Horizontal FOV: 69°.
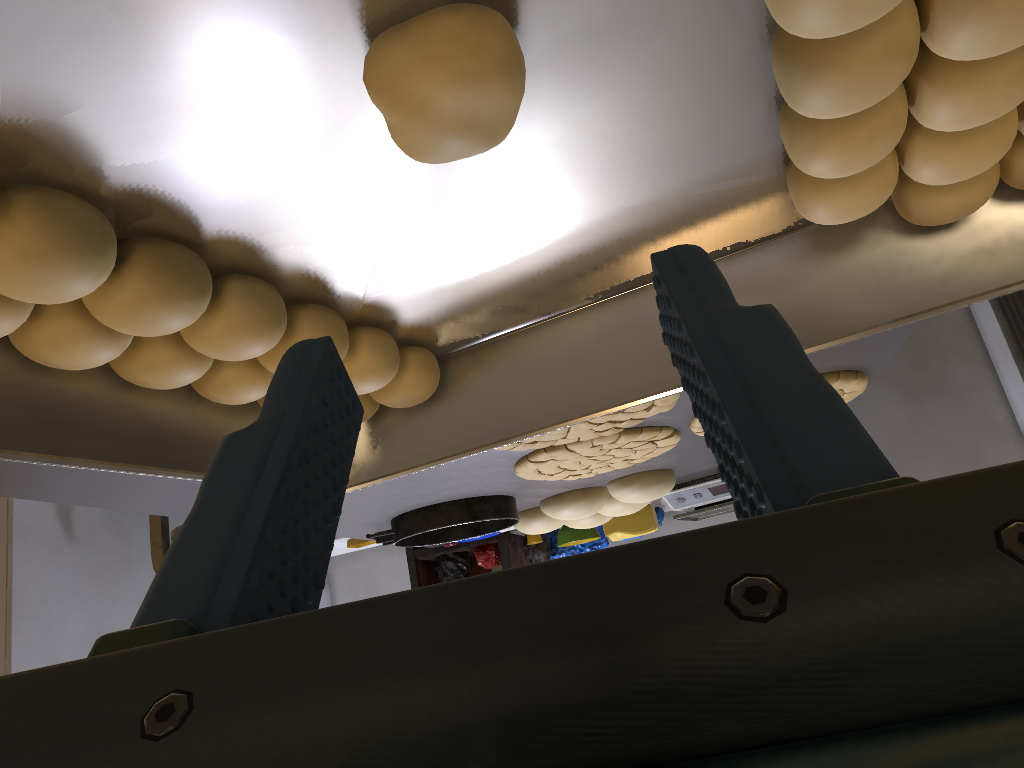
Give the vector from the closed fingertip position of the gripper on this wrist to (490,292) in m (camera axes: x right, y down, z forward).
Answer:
(-0.008, -0.036, 0.220)

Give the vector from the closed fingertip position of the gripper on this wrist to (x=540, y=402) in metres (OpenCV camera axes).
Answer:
(0.019, 0.020, 0.259)

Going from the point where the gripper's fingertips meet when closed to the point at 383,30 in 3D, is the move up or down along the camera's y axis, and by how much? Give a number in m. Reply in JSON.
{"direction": "up", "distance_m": 0.086}

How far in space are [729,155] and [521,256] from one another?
10.0 cm

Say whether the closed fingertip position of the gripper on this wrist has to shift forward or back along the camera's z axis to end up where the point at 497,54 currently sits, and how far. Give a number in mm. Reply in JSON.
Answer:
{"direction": "forward", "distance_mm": 37}

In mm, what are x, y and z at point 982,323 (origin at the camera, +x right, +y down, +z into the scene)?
(1690, -217, 2654)

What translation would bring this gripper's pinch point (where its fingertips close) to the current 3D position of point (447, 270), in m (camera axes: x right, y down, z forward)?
(-0.027, -0.042, 0.188)

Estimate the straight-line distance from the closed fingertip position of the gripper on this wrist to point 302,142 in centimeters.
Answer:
12.7

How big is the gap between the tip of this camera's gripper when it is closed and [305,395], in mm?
42

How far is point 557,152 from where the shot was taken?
270 mm

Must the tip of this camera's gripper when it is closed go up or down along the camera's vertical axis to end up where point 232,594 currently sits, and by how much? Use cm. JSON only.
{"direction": "down", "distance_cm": 3.7}

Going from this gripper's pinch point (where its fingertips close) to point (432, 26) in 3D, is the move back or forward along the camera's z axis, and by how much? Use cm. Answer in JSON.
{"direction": "forward", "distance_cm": 3.5}

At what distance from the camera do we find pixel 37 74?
0.632ft

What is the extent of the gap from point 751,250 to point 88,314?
302 millimetres

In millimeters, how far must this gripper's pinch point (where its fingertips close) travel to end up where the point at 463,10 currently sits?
93

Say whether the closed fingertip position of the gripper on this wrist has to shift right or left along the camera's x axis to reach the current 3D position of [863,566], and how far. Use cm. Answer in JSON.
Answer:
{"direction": "right", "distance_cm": 3.0}

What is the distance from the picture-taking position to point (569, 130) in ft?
0.85

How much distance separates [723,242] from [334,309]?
19.5cm

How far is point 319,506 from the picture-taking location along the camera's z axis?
12.4 centimetres

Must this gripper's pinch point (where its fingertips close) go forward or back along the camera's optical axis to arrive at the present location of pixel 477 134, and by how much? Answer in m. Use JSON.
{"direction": "forward", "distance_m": 0.053}
